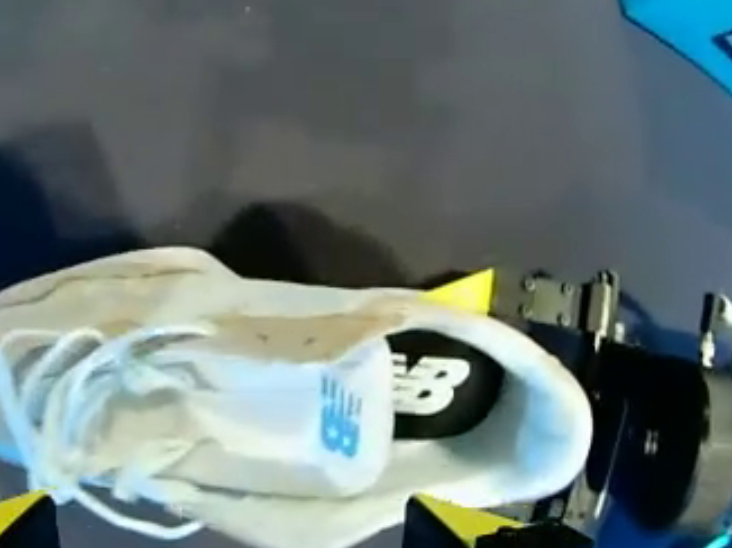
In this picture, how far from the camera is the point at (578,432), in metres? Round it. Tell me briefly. That's 0.16 m.
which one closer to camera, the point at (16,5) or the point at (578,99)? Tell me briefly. Looks like the point at (16,5).
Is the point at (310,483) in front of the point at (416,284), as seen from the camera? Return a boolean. true
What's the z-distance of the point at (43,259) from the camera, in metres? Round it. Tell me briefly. The camera is 0.21 m from the point at (43,259).
